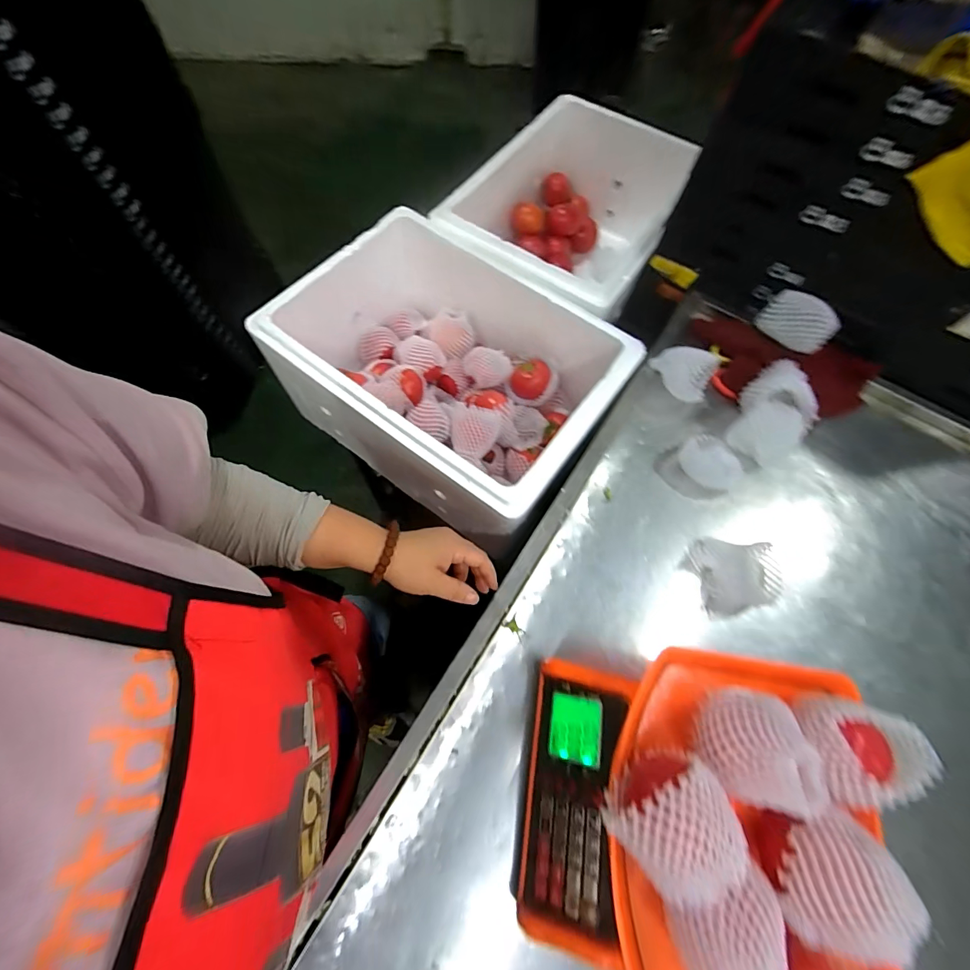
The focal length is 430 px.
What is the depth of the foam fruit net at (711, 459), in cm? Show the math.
Opposite edges: (687, 439), (732, 486)
True size ≈ 8.9 cm
Size in the image = √((732 − 687)² + (486 − 439)²) = 65 px
Depth = focal length × true size ÷ size in the image = 430 × 8.9 ÷ 65 = 58.9 cm
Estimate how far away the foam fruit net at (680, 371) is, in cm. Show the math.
Opposite edges: (648, 362), (720, 362)
True size ≈ 10.6 cm
Size in the image = 720 − 648 = 72 px
Depth = focal length × true size ÷ size in the image = 430 × 10.6 ÷ 72 = 63.3 cm
